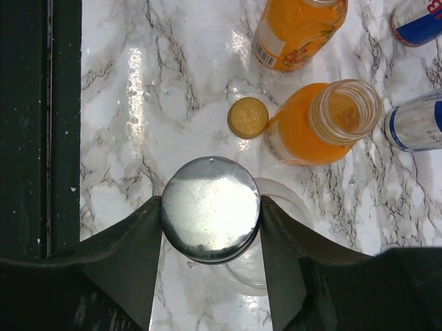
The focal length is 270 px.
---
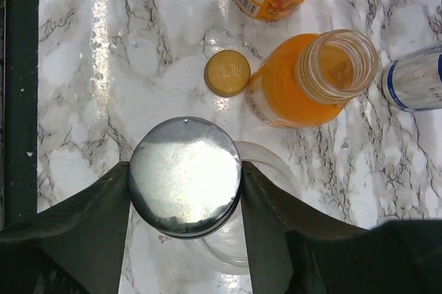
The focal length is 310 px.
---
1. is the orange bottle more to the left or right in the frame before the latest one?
Right.
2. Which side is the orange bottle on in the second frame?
Right.
